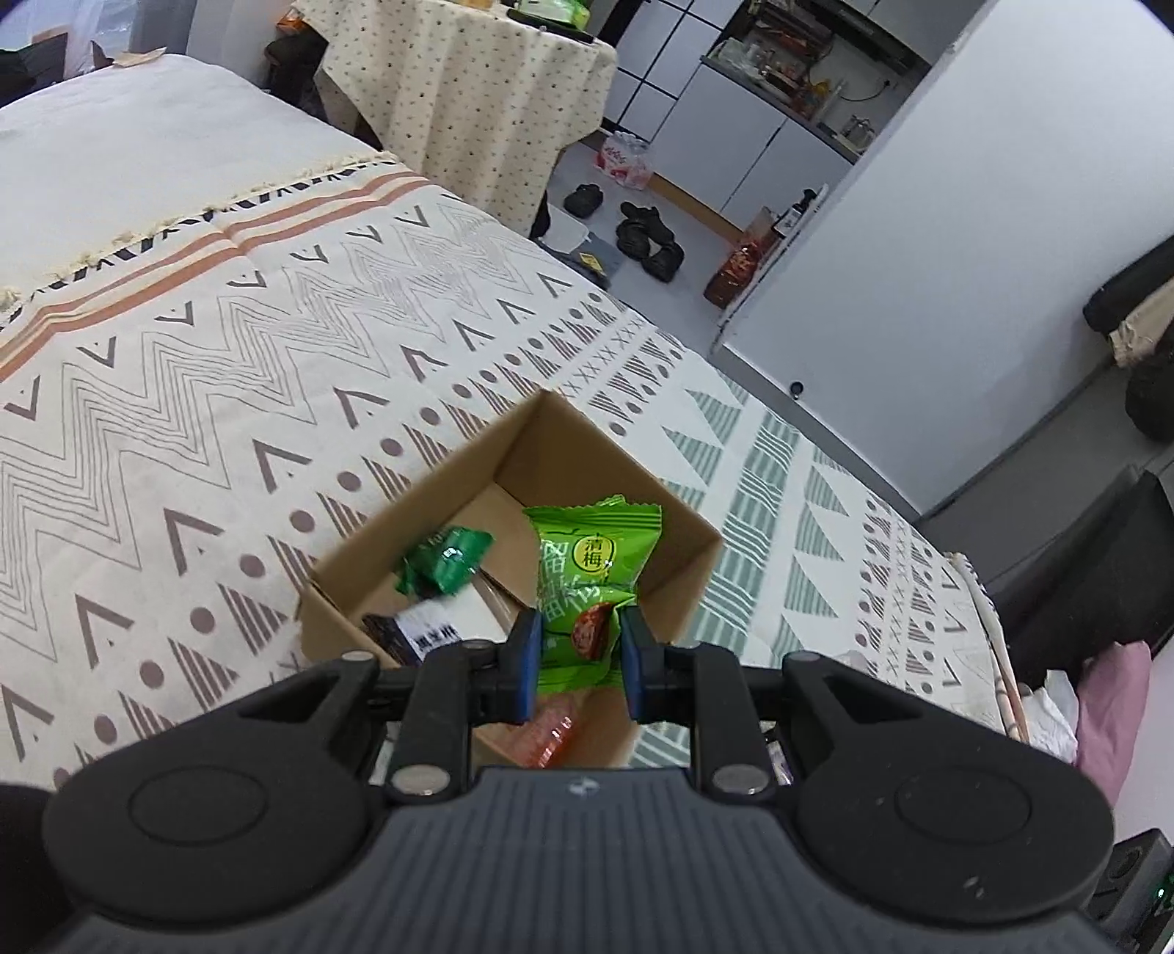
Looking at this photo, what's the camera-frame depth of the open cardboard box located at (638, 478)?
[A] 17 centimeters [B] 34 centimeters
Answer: B
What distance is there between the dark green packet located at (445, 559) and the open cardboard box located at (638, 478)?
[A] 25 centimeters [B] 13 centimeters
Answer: B
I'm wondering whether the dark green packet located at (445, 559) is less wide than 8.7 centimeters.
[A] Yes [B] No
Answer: A
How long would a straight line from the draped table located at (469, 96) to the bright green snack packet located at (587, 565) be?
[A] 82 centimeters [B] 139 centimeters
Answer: A
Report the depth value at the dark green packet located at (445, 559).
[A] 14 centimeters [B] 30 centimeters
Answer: B
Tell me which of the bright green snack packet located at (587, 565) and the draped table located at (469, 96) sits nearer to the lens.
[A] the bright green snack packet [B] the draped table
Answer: A
